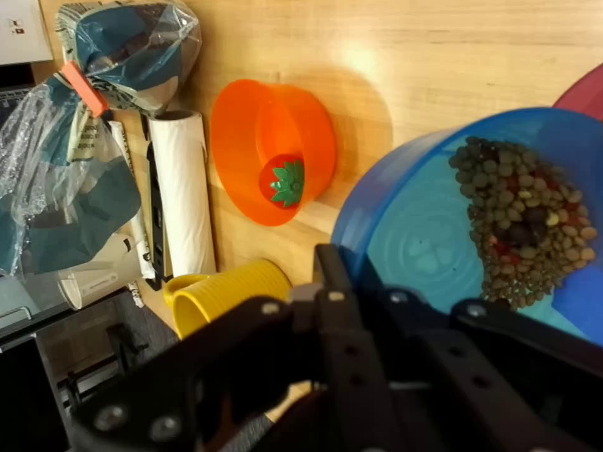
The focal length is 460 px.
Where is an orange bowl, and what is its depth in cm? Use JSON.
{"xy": [271, 123], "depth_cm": 40.1}
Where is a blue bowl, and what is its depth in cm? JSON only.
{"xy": [402, 228], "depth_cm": 20.3}
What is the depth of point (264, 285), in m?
0.449
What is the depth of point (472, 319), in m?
0.116
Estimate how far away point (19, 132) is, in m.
0.436
